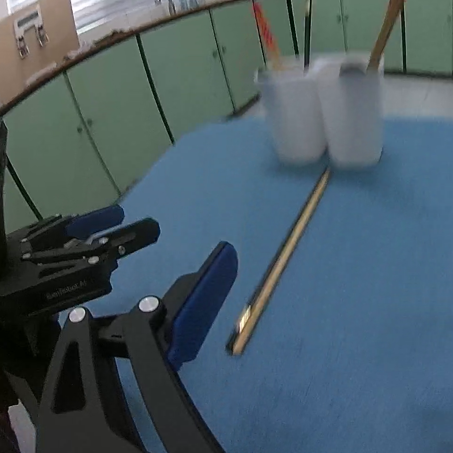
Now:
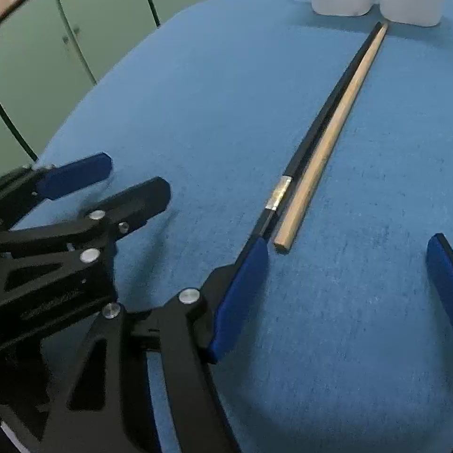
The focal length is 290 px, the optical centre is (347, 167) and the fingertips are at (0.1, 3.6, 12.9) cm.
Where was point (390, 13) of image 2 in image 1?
[336, 157]
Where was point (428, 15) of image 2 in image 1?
[367, 156]
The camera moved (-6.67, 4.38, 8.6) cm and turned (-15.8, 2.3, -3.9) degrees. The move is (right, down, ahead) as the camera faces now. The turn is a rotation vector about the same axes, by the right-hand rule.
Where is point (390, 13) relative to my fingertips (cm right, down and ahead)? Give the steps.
In image 1: (336, 157)
Lens distortion: too large to triangulate
Estimated depth ≈ 26.3 cm
Right of the camera ≈ 4.4 cm
Down from the camera ≈ -15.6 cm
Offset = (right, down, depth) − fingertips = (4.4, -15.6, 26.3) − (0.1, 3.6, 12.9) = (4.3, -19.2, 13.4) cm
Would the fingertips close on that exact spot? no
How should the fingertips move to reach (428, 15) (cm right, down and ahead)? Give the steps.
In image 1: (367, 156)
Lens distortion: too large to triangulate
Estimated depth ≈ 25.4 cm
Right of the camera ≈ 8.1 cm
Down from the camera ≈ -15.2 cm
Offset = (right, down, depth) − fingertips = (8.1, -15.2, 25.4) − (0.1, 3.6, 12.9) = (8.0, -18.8, 12.5) cm
Would the fingertips close on that exact spot? no
